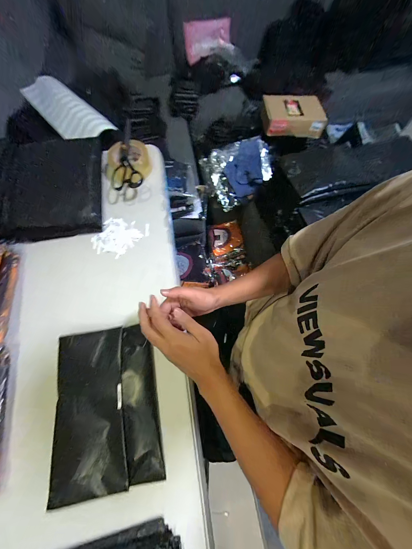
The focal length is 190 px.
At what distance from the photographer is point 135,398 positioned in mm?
378

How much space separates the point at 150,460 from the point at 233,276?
80.1cm

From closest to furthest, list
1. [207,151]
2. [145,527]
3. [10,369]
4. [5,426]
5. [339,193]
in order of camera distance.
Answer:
[145,527] < [5,426] < [10,369] < [339,193] < [207,151]

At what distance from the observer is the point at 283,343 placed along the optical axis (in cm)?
34.6

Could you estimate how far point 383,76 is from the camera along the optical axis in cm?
112.4

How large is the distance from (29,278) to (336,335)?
661 mm

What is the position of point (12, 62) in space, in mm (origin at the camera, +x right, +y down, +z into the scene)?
(-710, -777, 706)

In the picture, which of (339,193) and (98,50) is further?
(98,50)

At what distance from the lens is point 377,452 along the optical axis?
0.556 feet

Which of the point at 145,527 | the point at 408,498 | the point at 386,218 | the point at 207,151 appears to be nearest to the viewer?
the point at 408,498

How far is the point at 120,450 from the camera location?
34.6 cm

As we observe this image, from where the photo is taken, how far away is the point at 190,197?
0.814 m

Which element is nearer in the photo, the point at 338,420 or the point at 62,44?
the point at 338,420

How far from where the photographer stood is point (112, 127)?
730 mm

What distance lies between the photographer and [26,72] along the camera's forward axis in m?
0.735

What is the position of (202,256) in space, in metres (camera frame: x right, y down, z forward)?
(-0.020, -0.100, 1.083)

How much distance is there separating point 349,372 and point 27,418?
585 mm

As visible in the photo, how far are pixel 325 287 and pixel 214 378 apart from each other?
0.227 m

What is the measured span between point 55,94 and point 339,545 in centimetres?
142.5

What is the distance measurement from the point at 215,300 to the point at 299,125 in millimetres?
1003

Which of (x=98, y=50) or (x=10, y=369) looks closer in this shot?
(x=10, y=369)

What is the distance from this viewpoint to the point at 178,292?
0.332 metres

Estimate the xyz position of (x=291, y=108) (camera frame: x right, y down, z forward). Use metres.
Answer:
(0.399, -0.779, 0.904)
